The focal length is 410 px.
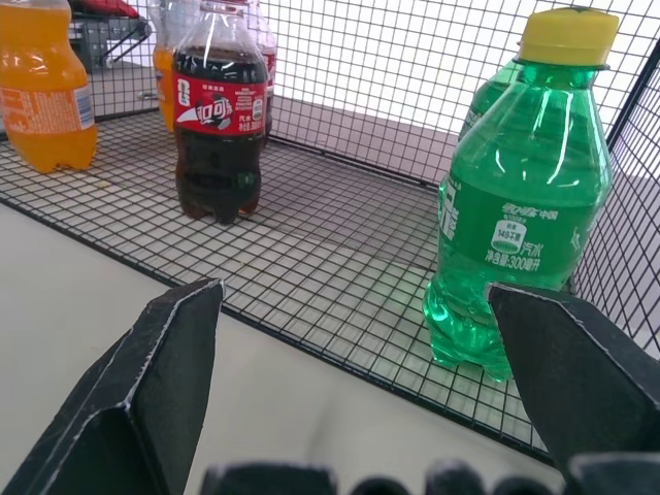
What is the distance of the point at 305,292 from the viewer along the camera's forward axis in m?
0.246

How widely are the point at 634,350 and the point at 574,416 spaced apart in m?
0.016

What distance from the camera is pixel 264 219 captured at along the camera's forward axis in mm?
317

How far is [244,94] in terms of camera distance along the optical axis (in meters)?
0.262

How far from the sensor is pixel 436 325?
20.5cm

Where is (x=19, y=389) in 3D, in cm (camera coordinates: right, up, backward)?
(-12.7, -5.9, -16.7)

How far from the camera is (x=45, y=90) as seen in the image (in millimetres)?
296

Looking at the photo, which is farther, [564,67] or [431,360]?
[431,360]

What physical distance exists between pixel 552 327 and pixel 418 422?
118mm

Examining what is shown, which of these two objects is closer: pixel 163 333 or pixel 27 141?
pixel 163 333

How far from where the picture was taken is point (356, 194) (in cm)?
37.8

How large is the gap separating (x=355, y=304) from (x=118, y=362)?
0.612ft

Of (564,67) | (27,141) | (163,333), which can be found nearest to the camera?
(163,333)

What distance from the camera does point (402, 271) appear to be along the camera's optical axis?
0.282 metres

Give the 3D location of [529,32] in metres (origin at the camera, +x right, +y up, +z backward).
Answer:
(0.073, 0.078, -0.148)

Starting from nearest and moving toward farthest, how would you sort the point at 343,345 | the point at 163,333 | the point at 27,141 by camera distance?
the point at 163,333 < the point at 343,345 < the point at 27,141

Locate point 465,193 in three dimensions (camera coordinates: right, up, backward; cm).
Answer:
(5.8, 2.2, -17.1)

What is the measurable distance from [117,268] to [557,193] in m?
0.229

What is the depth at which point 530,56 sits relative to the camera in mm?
150

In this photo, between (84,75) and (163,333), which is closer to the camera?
(163,333)

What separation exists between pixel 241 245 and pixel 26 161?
196 millimetres

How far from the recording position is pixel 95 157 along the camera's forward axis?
366 mm
